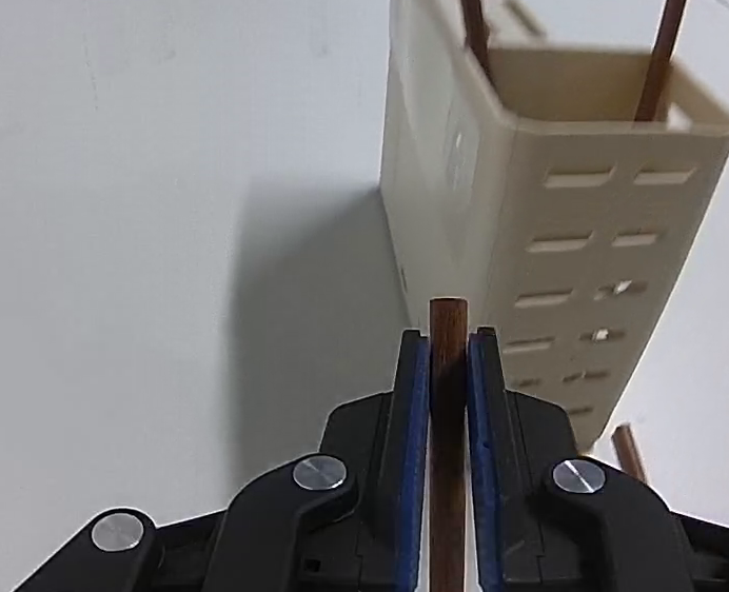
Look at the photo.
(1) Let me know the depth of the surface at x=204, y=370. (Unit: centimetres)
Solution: Around 29.7 centimetres.
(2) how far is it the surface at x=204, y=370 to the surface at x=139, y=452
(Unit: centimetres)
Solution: The distance is about 5.3 centimetres.
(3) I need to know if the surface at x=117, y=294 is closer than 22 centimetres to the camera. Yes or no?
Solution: No.
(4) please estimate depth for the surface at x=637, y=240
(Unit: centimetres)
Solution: About 17.2 centimetres from the camera.
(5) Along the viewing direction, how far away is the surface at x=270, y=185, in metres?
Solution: Estimated at 0.393 metres.
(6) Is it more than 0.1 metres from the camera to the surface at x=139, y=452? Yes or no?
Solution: Yes.
